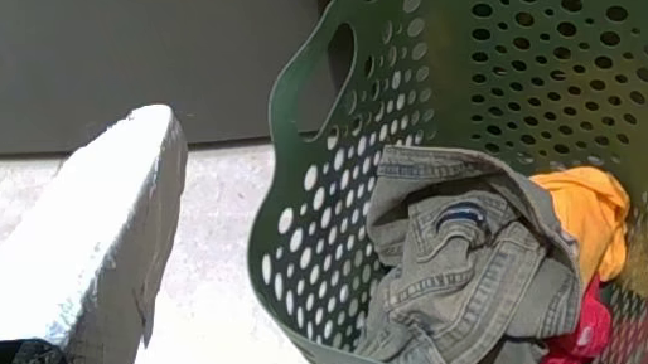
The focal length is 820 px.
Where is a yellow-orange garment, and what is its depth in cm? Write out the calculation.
Location: (589, 193)
Opposite edges: (571, 169), (619, 272)
Apparent span = √((619 - 571)² + (272 - 169)²) = 114 px
True span ≈ 11.8 cm
Depth = focal length · true span / apparent span = 820 · 11.8 / 114 = 84.9 cm
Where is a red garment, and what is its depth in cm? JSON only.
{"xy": [572, 350], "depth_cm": 73.9}
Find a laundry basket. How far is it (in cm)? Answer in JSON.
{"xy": [533, 61], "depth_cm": 78.7}
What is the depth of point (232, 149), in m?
0.98
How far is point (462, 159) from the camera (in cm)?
70.1
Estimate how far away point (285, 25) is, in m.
0.82
